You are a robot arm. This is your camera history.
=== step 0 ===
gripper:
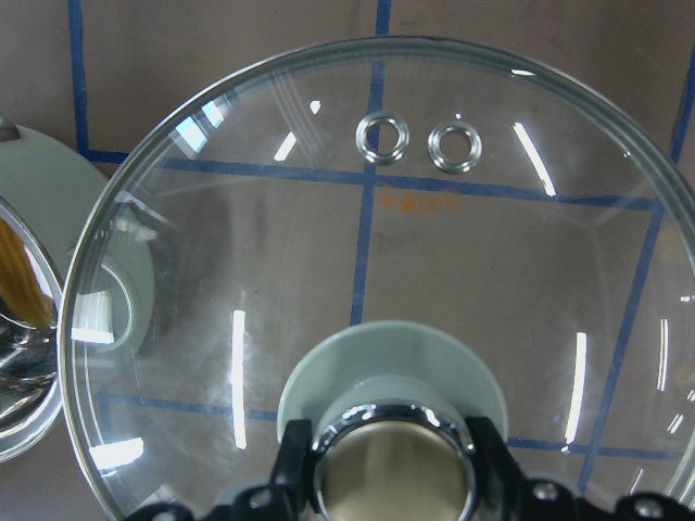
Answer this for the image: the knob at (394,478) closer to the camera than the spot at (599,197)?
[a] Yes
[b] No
a
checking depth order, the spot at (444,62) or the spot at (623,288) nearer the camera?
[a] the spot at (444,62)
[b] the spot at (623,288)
a
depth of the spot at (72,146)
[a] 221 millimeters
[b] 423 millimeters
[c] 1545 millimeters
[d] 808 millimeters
b
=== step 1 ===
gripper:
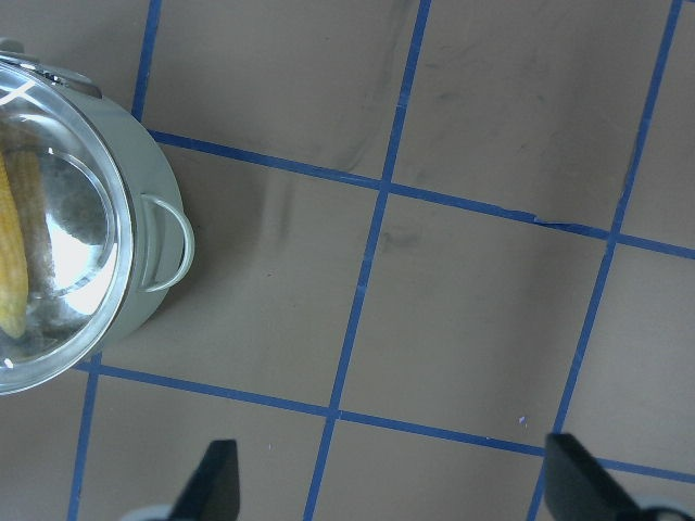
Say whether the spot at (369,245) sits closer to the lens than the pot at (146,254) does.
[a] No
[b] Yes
a
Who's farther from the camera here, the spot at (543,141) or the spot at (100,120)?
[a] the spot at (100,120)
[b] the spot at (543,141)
b
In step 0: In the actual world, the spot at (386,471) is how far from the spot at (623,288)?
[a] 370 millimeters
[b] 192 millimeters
a
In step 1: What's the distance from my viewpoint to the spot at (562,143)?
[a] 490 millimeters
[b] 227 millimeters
a
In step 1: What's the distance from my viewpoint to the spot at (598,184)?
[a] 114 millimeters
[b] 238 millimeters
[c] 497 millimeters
c
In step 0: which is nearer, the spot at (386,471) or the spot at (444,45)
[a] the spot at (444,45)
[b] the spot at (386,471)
b
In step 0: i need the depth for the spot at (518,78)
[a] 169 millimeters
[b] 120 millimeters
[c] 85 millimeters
a
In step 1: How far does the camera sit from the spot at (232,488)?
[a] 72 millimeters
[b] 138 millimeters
b
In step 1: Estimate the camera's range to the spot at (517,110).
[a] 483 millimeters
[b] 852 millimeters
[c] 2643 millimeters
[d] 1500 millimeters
a
